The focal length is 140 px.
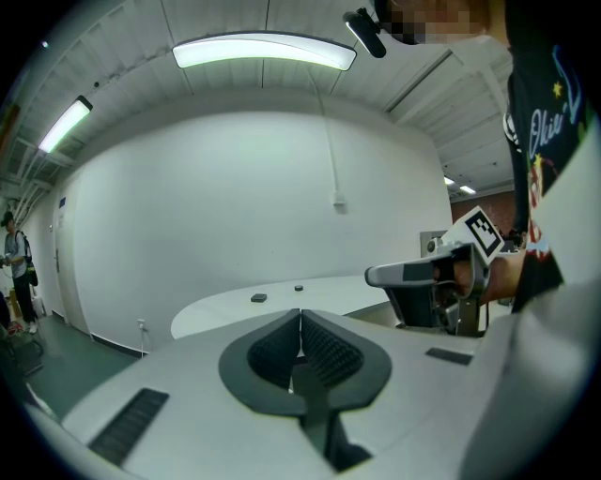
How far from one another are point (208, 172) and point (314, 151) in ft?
2.770

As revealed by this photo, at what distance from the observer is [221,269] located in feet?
2.964

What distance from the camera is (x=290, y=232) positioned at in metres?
1.003

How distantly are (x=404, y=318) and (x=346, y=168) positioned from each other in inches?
47.89

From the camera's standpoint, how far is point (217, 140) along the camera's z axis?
2.953ft

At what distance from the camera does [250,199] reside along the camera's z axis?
0.951 metres

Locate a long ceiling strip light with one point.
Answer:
[264,52]

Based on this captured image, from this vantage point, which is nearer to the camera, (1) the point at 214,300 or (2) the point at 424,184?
(1) the point at 214,300

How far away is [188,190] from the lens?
0.860 metres

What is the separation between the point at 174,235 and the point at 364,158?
5.620ft

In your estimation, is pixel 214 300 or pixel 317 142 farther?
pixel 317 142

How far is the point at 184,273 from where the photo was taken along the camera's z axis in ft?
2.785

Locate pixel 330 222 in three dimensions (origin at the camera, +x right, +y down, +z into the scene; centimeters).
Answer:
(23.8, -12.8, 106.3)

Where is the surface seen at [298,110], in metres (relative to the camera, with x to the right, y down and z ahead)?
(-0.007, -1.188, 1.034)

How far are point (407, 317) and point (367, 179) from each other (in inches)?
50.07

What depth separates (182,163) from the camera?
0.846 meters

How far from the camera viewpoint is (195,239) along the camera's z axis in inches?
34.32

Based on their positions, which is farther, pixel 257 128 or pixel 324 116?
pixel 324 116
